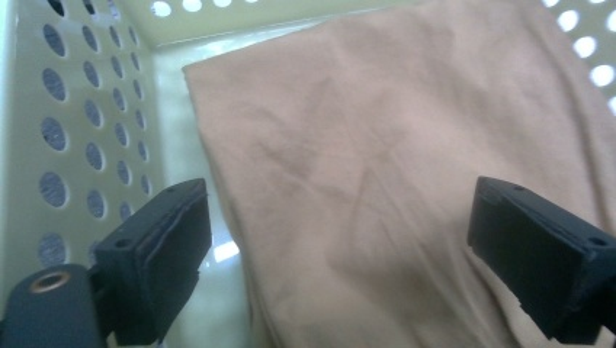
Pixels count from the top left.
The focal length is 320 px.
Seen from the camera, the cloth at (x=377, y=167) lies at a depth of 13.0 centimeters.
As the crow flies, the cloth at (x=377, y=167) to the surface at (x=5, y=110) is 11.3 centimeters.
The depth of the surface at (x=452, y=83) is 14.5 centimeters.
